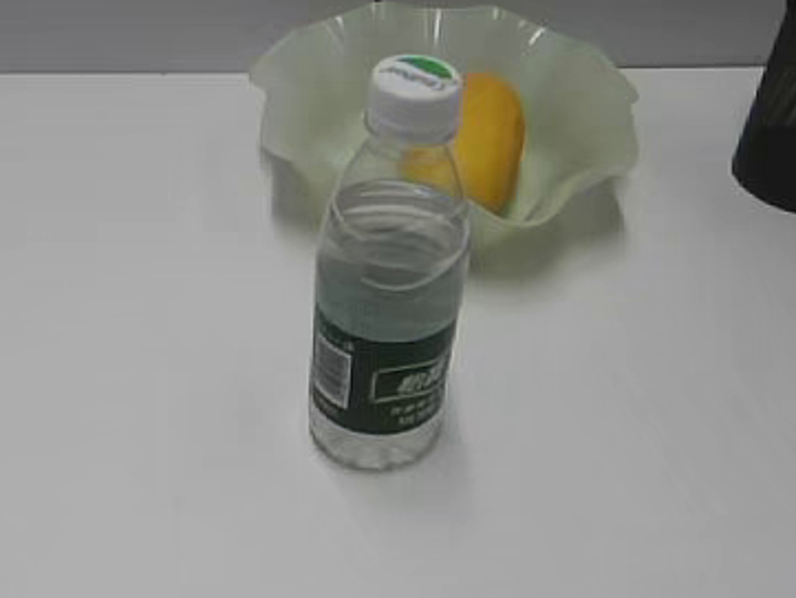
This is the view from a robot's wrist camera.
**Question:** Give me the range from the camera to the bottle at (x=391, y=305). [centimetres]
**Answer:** 40.1 cm from the camera.

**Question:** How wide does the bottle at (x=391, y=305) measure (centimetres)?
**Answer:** About 5.6 cm across.

